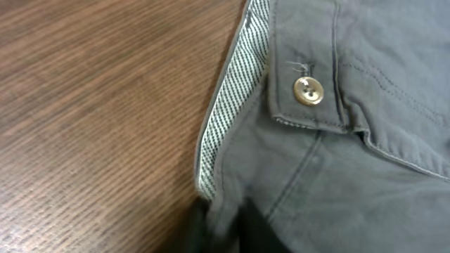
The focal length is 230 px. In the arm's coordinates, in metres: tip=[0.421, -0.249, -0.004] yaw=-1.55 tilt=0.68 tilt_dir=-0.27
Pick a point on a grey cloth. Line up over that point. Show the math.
Grey cloth: pixel (338, 164)
Spot straight below the gripper: (219, 204)
Offset right in the image ≈ 0.065 m
Offset up in the image ≈ 0.019 m
Image right, in the arm's axes = (cos(yaw), sin(yaw)) = (cos(-1.55), sin(-1.55)) = (0.021, -1.000)
Image up, in the arm's axes = (-sin(yaw), cos(yaw)) = (1.000, 0.021)
Move = offset right × image right + offset up × image up = 0.065 × (0.021, -1.000) + 0.019 × (1.000, 0.021) = (0.020, -0.065) m
Target = tip + move = (0.421, -0.249) + (0.020, -0.065) = (0.441, -0.314) m
Length of the move = √(0.020² + (-0.065)²) = 0.068 m
Lined up to begin with (within 0.02 m)? 0.068 ≥ 0.02, so no
